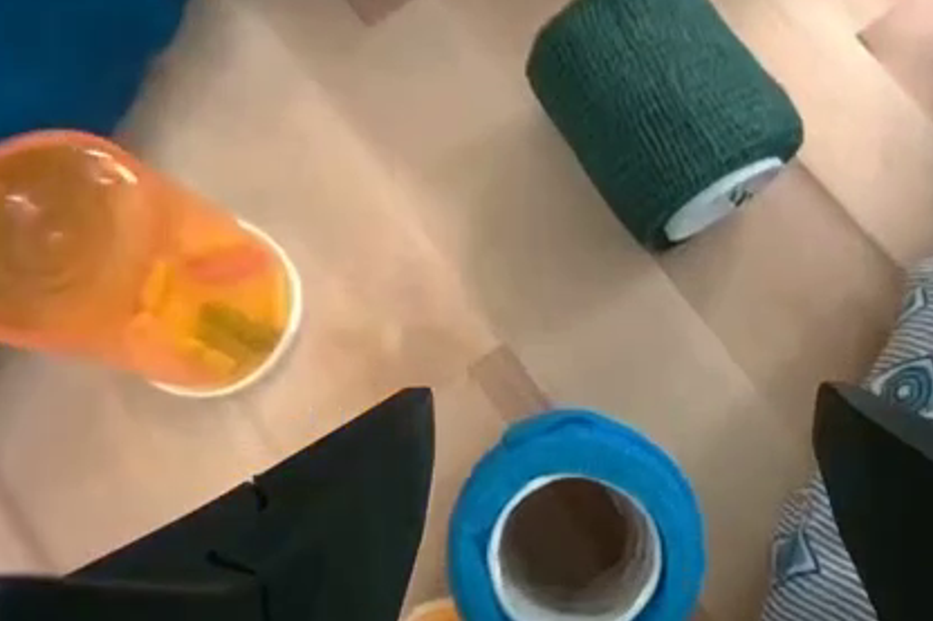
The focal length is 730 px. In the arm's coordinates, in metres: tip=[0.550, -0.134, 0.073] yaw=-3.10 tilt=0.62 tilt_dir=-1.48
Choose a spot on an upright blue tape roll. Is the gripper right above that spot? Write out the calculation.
Upright blue tape roll: pixel (575, 550)
Where the gripper would land: (635, 451)
Gap right in the image: about -0.014 m
Gap up in the image: about -0.022 m
Image right, in the arm's axes = (cos(yaw), sin(yaw)) = (cos(-3.10), sin(-3.10)) = (-0.999, -0.042)
Image up, in the arm's axes = (-sin(yaw), cos(yaw)) = (0.042, -0.999)
Move = gap right * image right + gap up * image up = -0.014 * (-0.999, -0.042) + (-0.022) * (0.042, -0.999) = (0.013, 0.023) m
Target = tip + move = (0.550, -0.134) + (0.013, 0.023) = (0.563, -0.111) m
Length of the move = sqrt(0.013^2 + 0.023^2) = 0.026 m
Lined up (within 0.02 m)? 0.026 >= 0.02, so no
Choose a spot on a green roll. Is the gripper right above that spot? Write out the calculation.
Green roll: pixel (662, 102)
Where the gripper would land: (635, 451)
Gap right in the image: about 0.007 m
Gap up in the image: about 0.072 m
Image right, in the arm's axes = (cos(yaw), sin(yaw)) = (cos(-3.10), sin(-3.10)) = (-0.999, -0.042)
Image up, in the arm's axes = (-sin(yaw), cos(yaw)) = (0.042, -0.999)
Move = gap right * image right + gap up * image up = 0.007 * (-0.999, -0.042) + 0.072 * (0.042, -0.999) = (-0.004, -0.072) m
Target = tip + move = (0.550, -0.134) + (-0.004, -0.072) = (0.546, -0.206) m
Length of the move = sqrt((-0.004)^2 + (-0.072)^2) = 0.072 m
Lined up (within 0.02 m)? 0.072 >= 0.02, so no
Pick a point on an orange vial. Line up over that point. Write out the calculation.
Orange vial: pixel (111, 265)
Where the gripper would land: (635, 451)
Gap right in the image: about -0.098 m
Gap up in the image: about 0.032 m
Image right, in the arm's axes = (cos(yaw), sin(yaw)) = (cos(-3.10), sin(-3.10)) = (-0.999, -0.042)
Image up, in the arm's axes = (-sin(yaw), cos(yaw)) = (0.042, -0.999)
Move = gap right * image right + gap up * image up = -0.098 * (-0.999, -0.042) + 0.032 * (0.042, -0.999) = (0.099, -0.028) m
Target = tip + move = (0.550, -0.134) + (0.099, -0.028) = (0.649, -0.162) m
Length of the move = sqrt(0.099^2 + (-0.028)^2) = 0.103 m
Lined up to begin with (within 0.02 m)? 0.103 >= 0.02, so no
